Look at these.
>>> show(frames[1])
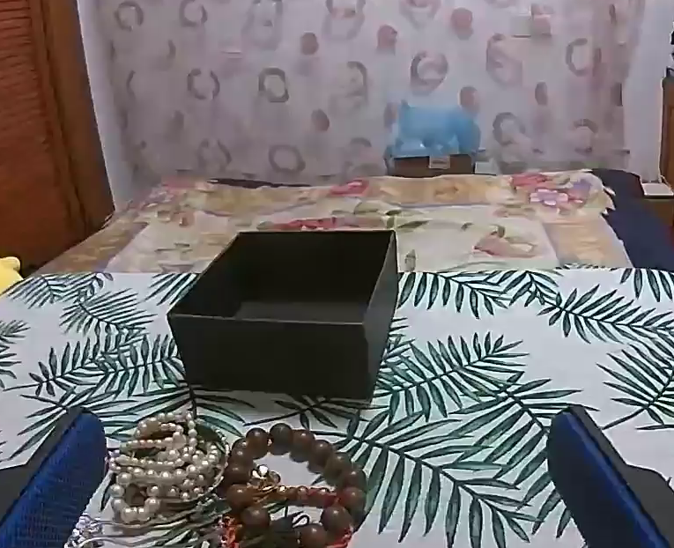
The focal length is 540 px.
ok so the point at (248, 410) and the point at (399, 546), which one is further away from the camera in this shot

the point at (248, 410)

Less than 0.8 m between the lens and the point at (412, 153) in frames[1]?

no

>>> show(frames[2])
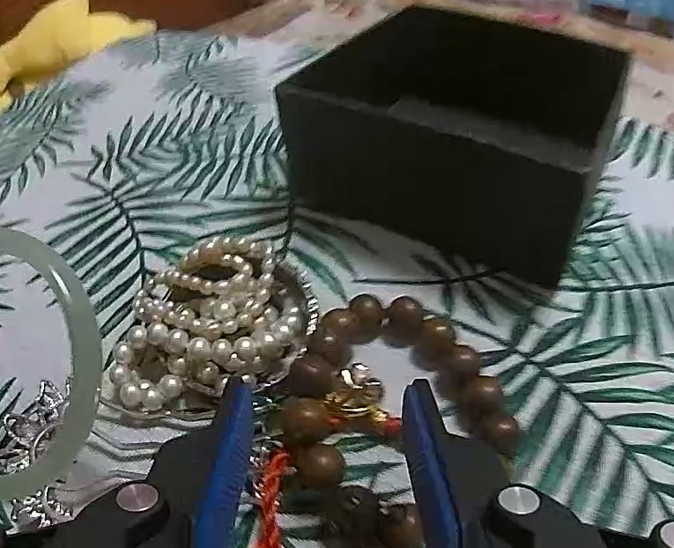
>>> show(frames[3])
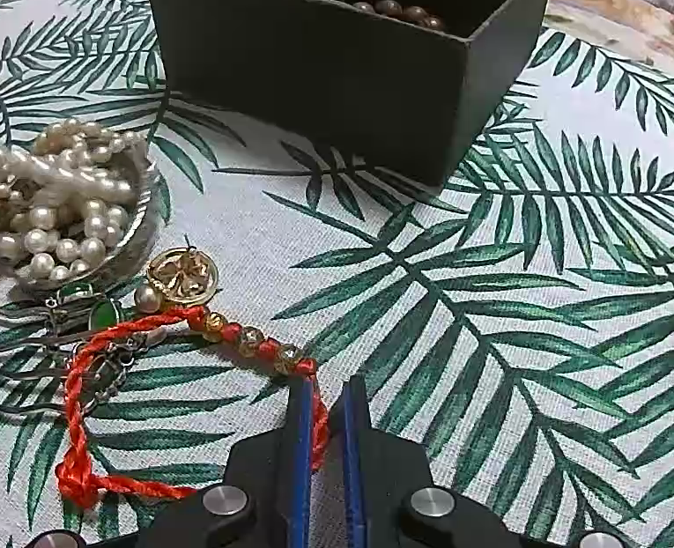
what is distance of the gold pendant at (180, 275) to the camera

0.15 m

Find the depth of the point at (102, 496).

0.11 m

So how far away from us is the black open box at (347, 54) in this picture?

0.16 m

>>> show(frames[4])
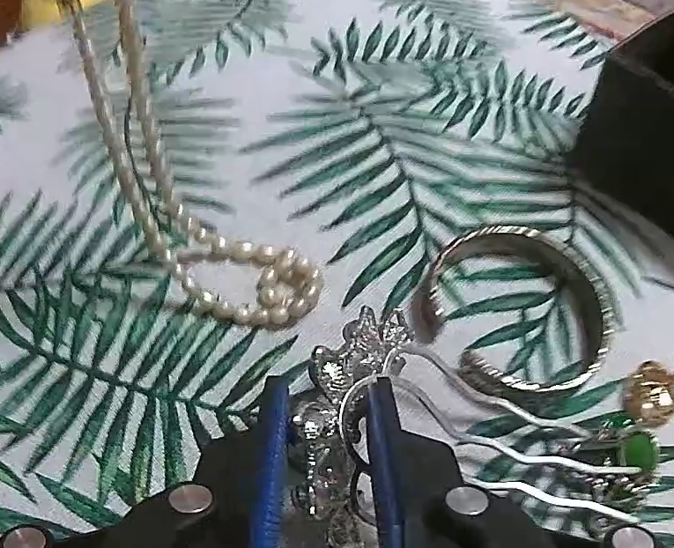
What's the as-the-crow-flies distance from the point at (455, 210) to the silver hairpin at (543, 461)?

0.10 m

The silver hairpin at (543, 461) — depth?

0.14 m

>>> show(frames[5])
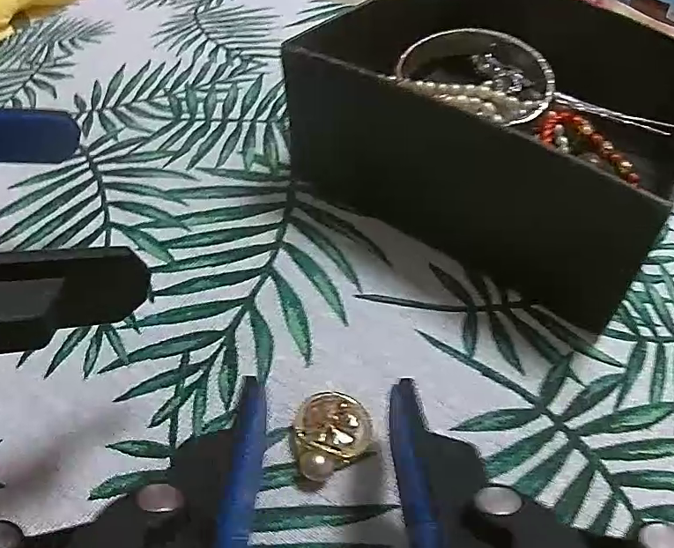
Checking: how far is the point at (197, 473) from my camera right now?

0.09 m

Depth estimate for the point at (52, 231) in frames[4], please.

0.18 m

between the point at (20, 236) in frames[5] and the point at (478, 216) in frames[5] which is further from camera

the point at (20, 236) in frames[5]

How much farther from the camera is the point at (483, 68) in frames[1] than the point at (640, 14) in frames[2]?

0.54 m

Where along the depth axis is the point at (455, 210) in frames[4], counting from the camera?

0.20 m

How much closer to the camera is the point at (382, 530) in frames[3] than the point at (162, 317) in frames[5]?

0.09 m

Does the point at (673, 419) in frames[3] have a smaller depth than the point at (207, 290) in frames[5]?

yes

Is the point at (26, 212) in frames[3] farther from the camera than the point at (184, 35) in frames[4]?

no

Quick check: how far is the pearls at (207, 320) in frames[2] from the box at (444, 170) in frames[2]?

0.10 m

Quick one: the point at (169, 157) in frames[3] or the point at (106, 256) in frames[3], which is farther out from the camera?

the point at (169, 157) in frames[3]

